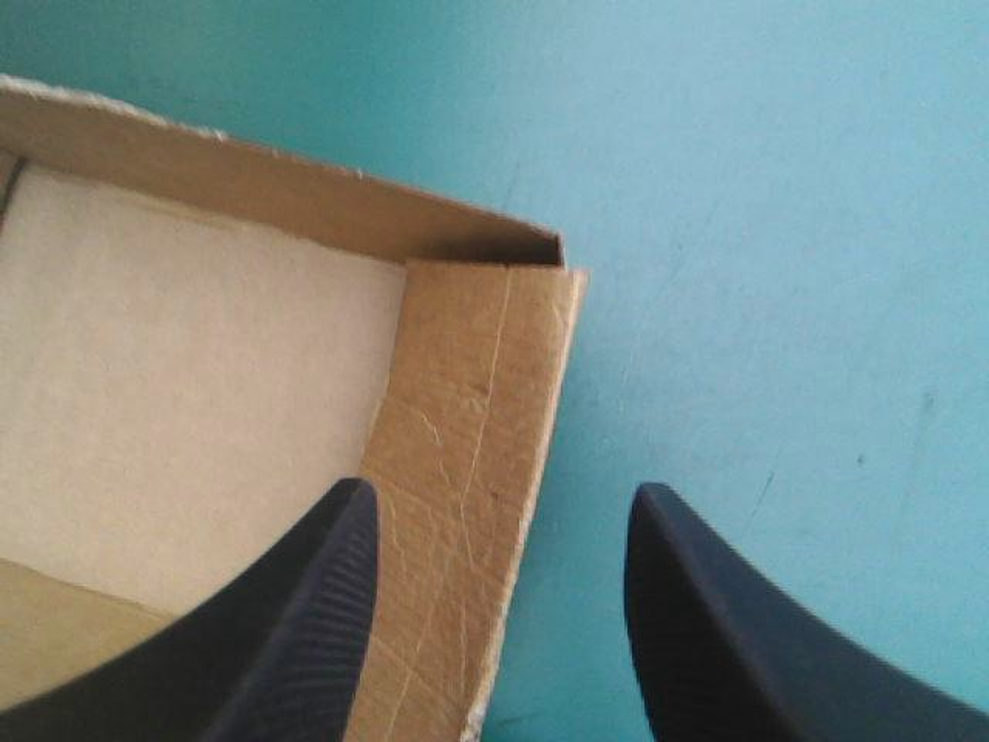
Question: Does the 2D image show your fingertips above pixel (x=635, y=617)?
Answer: yes

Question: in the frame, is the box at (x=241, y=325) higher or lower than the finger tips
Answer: higher

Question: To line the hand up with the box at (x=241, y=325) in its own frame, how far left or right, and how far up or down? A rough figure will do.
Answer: 11 cm left, 4 cm down

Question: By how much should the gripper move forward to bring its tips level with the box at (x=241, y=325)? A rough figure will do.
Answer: roughly 21 cm

